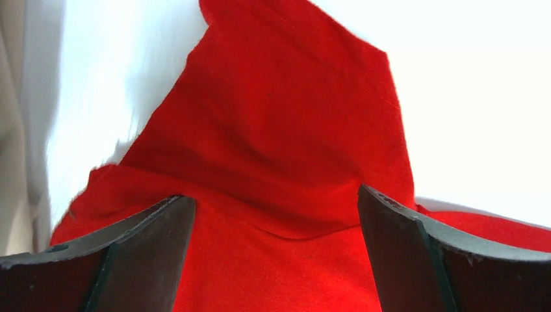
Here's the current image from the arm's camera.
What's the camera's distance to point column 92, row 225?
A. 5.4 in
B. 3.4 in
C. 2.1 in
A
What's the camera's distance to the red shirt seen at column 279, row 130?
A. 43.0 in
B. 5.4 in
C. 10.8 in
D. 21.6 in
B
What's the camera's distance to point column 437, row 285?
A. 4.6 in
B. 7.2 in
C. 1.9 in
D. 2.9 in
D
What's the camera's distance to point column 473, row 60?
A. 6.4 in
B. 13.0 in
A
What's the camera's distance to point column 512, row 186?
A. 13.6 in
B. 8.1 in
B
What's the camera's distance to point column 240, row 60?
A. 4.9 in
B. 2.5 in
A
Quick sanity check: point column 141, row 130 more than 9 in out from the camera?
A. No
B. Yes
A
